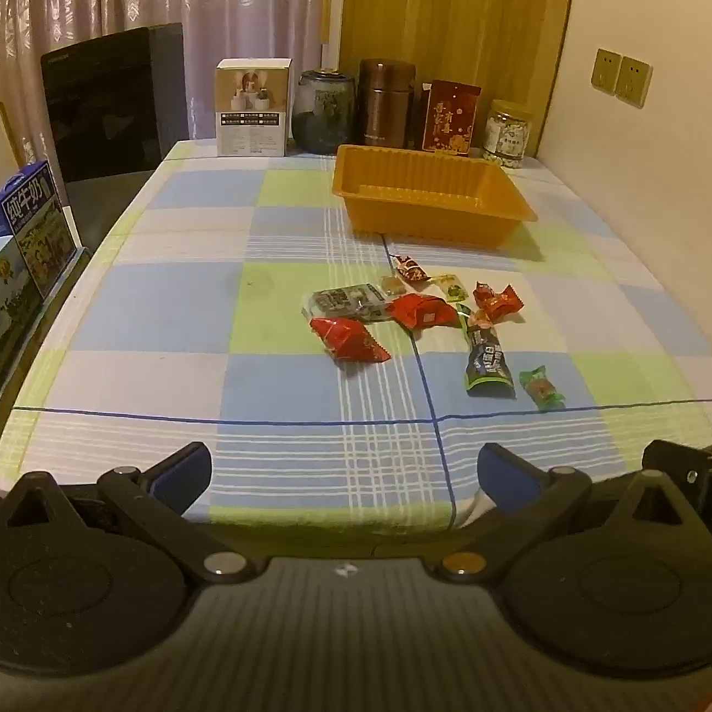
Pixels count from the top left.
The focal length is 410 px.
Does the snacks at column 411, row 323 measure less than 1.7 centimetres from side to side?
no
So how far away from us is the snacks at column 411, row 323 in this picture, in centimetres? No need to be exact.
I'd say 39 centimetres.
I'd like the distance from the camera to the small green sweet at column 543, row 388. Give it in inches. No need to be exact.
13 inches or so.
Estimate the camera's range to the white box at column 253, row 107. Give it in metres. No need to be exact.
I'd say 0.64 metres.
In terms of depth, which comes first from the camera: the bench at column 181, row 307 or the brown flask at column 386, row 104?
Going with the bench.
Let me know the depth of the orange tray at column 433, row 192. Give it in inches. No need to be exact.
That's 25 inches.
